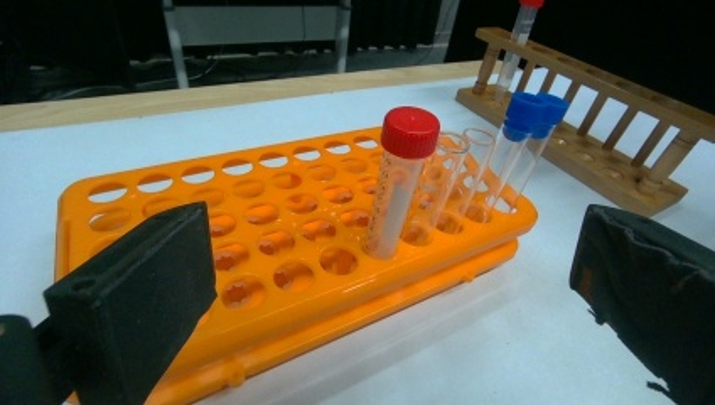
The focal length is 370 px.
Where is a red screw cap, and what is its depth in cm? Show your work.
Location: (410, 127)
Opposite edges: (383, 126), (435, 139)
Span in the image = sqrt((435 - 383)**2 + (139 - 126)**2) = 54 px
Physical span ~ 1.9 cm
Distance from the camera = focal length * physical span / span in the image = 370 * 1.9 / 54 = 13.0 cm
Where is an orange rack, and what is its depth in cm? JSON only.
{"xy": [304, 289], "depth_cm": 16.5}
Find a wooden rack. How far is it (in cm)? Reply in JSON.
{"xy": [634, 184], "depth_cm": 32.4}
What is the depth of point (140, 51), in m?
1.802
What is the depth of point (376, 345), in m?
0.195
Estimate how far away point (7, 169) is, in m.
0.263
